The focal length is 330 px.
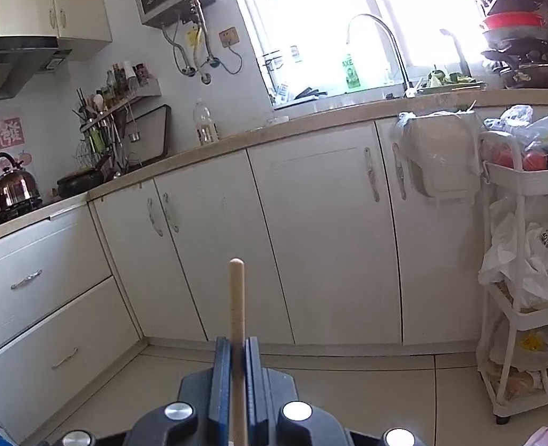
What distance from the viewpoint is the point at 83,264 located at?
1173mm

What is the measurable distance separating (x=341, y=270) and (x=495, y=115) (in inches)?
24.55

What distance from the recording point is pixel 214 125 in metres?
1.49

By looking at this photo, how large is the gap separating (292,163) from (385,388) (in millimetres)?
703

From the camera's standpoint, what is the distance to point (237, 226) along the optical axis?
1.07 meters

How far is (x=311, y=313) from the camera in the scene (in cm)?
105.1

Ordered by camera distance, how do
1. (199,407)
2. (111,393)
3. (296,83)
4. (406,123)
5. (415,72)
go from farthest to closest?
(296,83) > (415,72) > (111,393) > (406,123) > (199,407)

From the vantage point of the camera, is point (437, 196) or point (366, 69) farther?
point (366, 69)

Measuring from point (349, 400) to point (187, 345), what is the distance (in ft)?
2.36

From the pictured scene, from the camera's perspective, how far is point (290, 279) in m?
1.05

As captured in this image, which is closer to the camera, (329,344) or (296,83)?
(329,344)

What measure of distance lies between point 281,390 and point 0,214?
59.83 inches

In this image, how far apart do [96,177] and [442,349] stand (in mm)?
1596

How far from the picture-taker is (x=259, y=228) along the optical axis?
3.416ft

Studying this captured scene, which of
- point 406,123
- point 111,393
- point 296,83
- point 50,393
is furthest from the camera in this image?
point 296,83

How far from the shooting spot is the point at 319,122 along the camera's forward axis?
852mm

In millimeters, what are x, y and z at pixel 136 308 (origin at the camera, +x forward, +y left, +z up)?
(1385, 634, -389)

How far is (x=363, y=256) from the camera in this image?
2.986ft

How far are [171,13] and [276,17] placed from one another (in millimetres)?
489

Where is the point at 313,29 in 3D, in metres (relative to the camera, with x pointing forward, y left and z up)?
(1.252, -0.194, 0.852)

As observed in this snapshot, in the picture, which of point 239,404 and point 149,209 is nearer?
point 239,404

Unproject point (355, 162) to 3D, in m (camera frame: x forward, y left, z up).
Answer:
(0.839, -0.215, 0.163)

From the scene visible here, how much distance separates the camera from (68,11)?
1.21 m
